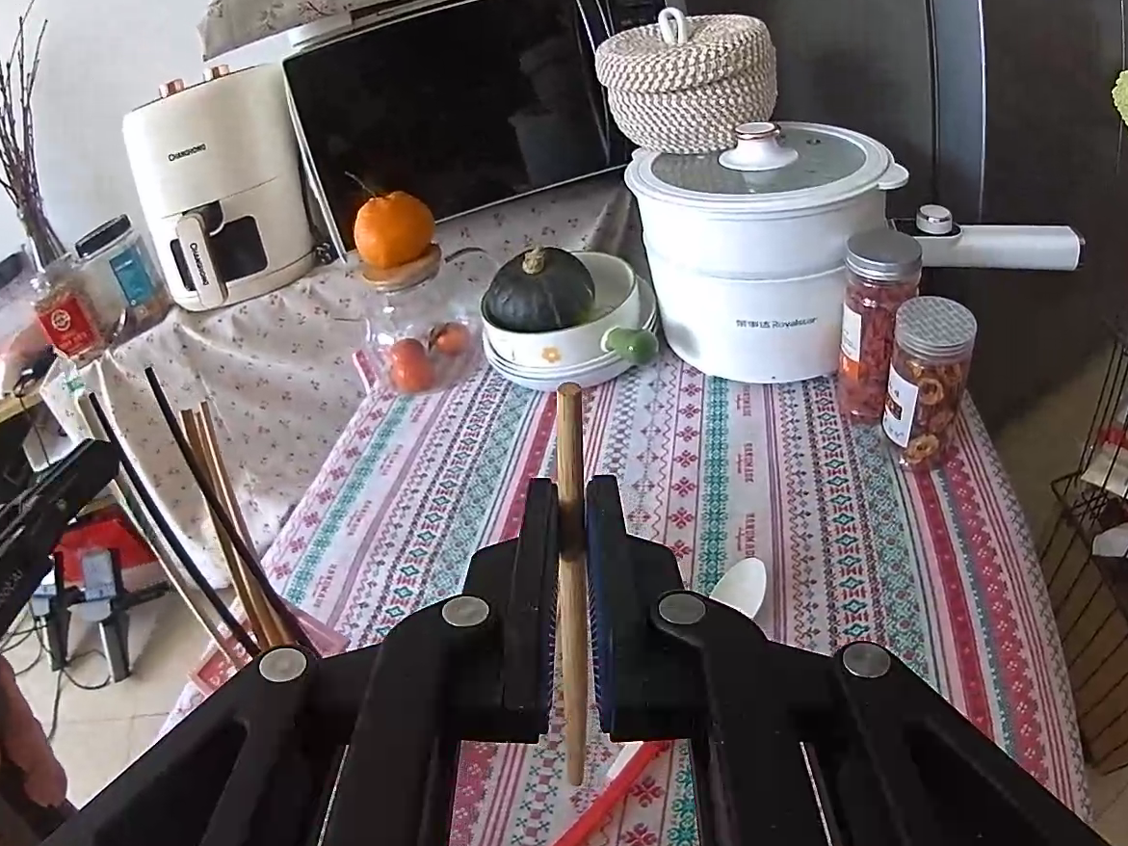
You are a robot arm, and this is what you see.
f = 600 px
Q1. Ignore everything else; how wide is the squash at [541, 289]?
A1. 0.10 m

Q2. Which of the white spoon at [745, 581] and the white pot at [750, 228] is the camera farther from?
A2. the white pot

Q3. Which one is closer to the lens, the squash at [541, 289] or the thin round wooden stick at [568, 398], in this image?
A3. the thin round wooden stick

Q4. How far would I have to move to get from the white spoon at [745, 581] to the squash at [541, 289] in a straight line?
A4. 0.31 m

